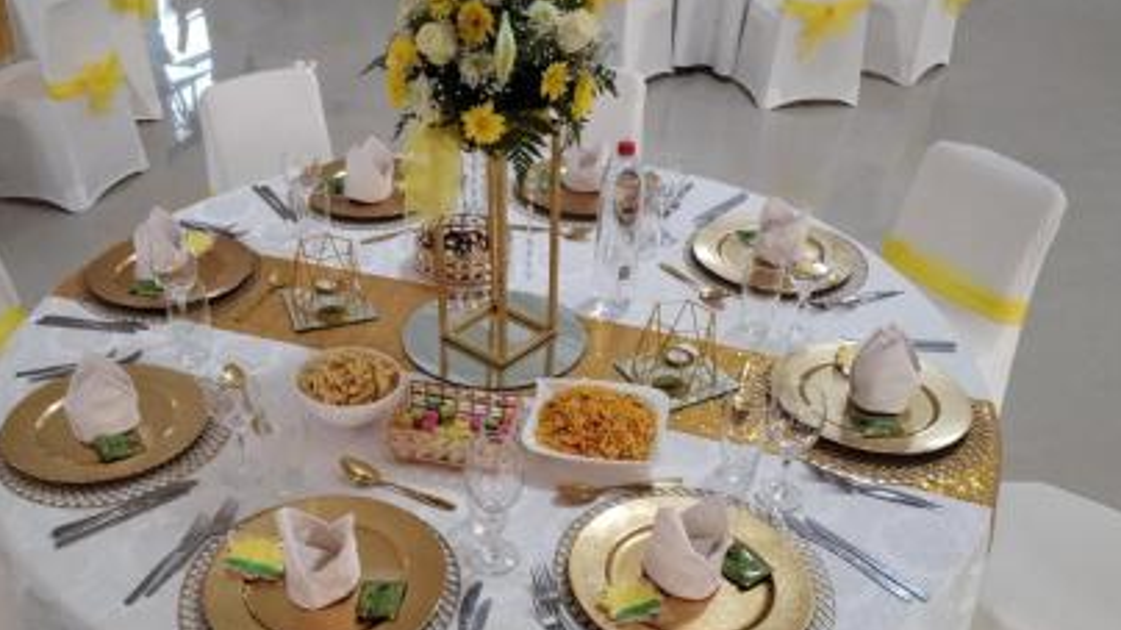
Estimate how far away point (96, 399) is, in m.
1.654
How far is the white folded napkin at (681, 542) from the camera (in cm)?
139.8
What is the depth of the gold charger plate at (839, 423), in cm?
173.7
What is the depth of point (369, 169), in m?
2.361
